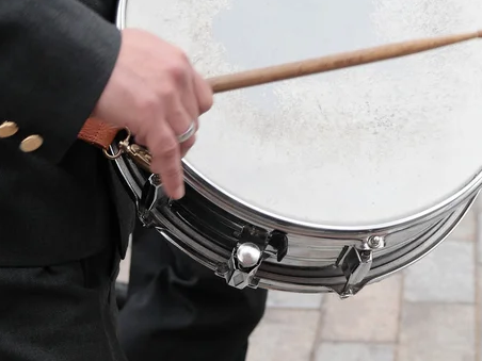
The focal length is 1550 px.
**I'm checking: the drum shell further than 3 m from the camera?
[1] No
[2] Yes**
[1] No

**At what distance from the camera does the spot at pixel x=18, y=190 appear?
[1] 0.86 m
[2] 1.27 m
[3] 2.77 m
[4] 1.87 m**
[2] 1.27 m

**Could you estimate how far the snare drum is from the camera?
[1] 2.67 m
[2] 1.38 m
[3] 0.71 m**
[2] 1.38 m

